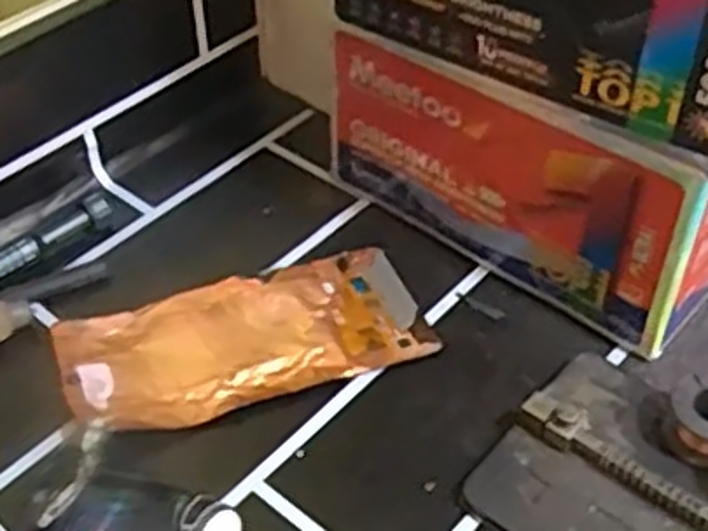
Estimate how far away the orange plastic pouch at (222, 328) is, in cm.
41.9
